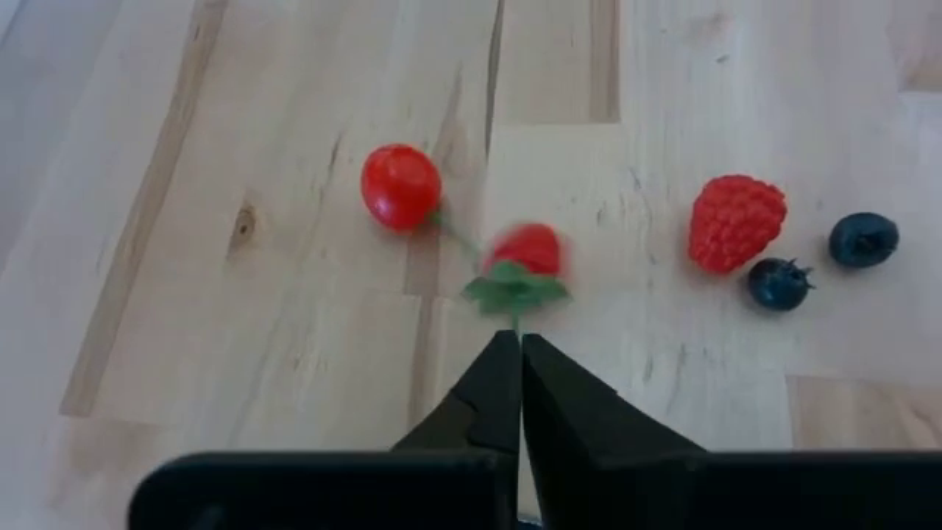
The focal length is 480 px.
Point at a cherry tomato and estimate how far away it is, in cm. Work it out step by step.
Pixel: (401, 186)
Opposite edges: (401, 145), (401, 233)
Size in the image = 233 - 145 = 88 px
Actual size ≈ 2.7 cm
Distance = focal length × actual size / size in the image = 480 × 2.7 / 88 = 14.7 cm
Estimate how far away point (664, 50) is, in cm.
16.7
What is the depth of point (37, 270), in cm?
16.9
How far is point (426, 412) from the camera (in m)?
0.135
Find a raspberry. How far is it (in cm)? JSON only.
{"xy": [732, 223], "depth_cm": 12.7}
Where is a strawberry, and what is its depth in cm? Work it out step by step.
Pixel: (526, 253)
Opposite edges: (464, 290), (561, 254)
Size in the image = √((561 - 464)² + (290 - 254)²) = 103 px
Actual size ≈ 3.1 cm
Distance = focal length × actual size / size in the image = 480 × 3.1 / 103 = 14.4 cm
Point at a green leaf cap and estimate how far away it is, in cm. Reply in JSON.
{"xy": [514, 289], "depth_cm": 13.7}
